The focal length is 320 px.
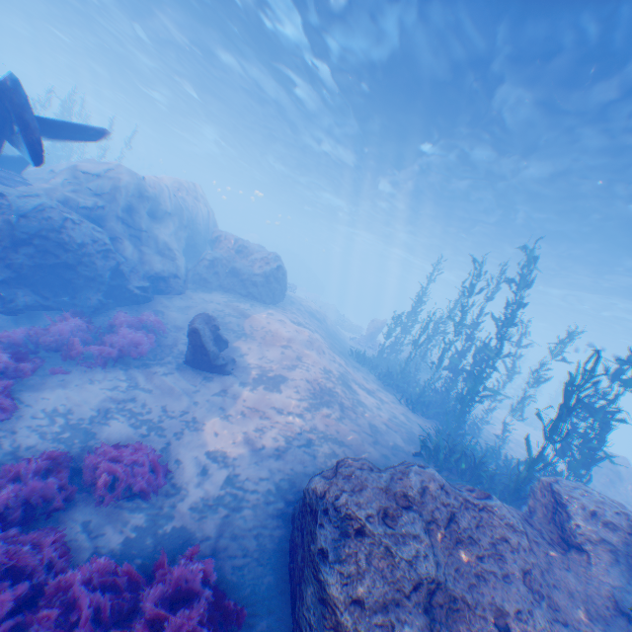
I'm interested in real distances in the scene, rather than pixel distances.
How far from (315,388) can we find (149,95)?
119ft

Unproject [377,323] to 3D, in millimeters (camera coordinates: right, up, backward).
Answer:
(5371, -645, -27500)

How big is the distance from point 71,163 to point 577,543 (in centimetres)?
2271

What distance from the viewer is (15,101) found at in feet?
24.1

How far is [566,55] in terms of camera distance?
9.74 m

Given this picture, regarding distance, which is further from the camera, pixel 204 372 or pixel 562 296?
pixel 562 296

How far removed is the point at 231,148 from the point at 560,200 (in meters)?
32.4

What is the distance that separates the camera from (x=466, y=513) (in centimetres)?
536

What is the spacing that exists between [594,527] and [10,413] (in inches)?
448

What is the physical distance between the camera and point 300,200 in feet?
147

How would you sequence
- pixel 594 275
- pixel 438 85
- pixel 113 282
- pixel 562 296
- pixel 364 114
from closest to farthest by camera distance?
pixel 113 282
pixel 438 85
pixel 364 114
pixel 594 275
pixel 562 296

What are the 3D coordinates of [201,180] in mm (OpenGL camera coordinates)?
(-25311, 30132, -70125)

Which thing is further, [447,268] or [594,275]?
[447,268]

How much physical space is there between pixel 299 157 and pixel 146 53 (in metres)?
13.1

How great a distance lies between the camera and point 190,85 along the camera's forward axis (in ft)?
81.5

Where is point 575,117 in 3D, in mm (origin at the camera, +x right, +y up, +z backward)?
(9536, 7320, -11625)

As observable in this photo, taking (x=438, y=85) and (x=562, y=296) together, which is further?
(x=562, y=296)

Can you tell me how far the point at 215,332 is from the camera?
1077 cm

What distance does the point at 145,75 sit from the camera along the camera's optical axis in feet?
89.1

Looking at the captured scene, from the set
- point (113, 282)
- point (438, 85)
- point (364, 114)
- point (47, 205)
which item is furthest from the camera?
point (364, 114)

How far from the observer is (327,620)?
401 cm

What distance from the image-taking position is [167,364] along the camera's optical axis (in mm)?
10289

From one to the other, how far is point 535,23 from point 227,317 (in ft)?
46.5
